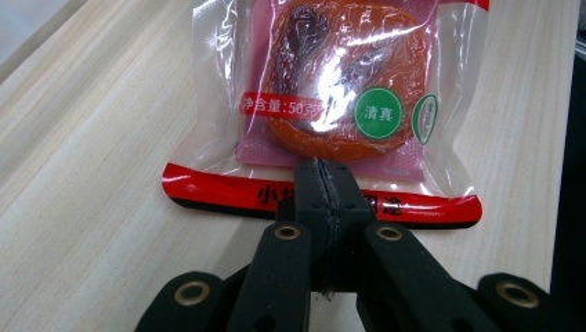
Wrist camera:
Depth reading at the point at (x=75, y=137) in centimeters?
12

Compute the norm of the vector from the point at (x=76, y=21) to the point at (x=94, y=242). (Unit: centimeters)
10

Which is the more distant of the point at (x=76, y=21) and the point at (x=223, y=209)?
point at (x=76, y=21)

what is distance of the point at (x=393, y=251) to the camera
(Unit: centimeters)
6

